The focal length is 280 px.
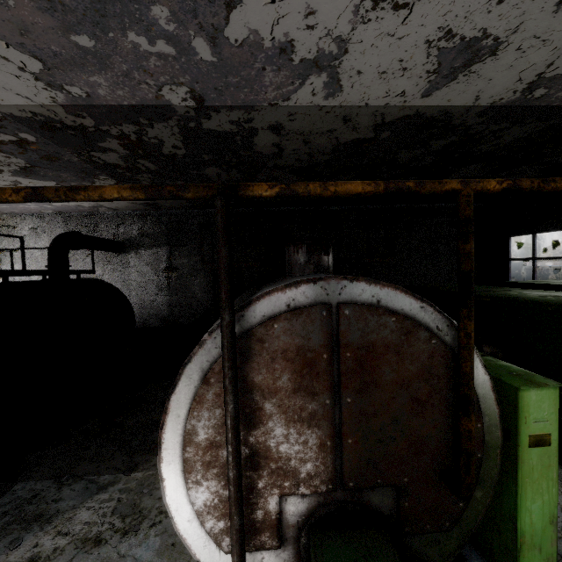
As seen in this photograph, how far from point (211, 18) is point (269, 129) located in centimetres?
286

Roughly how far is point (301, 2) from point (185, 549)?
7.15m

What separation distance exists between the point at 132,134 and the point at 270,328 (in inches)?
236

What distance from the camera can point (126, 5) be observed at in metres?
3.22

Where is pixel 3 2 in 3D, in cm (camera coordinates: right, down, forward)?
(-309, -310, 313)

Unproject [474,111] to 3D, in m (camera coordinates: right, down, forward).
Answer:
(3.99, -3.48, 5.79)

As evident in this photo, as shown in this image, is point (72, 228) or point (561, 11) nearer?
point (561, 11)

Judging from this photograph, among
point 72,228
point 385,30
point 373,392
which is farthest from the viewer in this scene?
point 72,228

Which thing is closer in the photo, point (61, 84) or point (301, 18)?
point (301, 18)

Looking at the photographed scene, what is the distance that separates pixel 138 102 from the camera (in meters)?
5.05

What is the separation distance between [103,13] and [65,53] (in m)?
1.05

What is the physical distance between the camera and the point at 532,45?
4.04 meters

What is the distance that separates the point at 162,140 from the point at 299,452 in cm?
691

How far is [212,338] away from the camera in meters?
2.78

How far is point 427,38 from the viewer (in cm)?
385

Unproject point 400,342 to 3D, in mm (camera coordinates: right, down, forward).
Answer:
(1225, 624, 2871)

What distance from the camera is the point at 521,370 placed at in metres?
3.49

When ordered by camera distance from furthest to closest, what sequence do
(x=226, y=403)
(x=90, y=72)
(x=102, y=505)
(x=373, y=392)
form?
(x=102, y=505) > (x=90, y=72) > (x=373, y=392) > (x=226, y=403)

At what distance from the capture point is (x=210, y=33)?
3.65m

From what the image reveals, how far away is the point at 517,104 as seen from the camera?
18.3ft

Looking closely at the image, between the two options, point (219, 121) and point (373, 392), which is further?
point (219, 121)

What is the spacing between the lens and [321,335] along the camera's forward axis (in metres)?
2.81

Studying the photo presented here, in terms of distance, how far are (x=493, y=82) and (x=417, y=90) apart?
4.12 feet
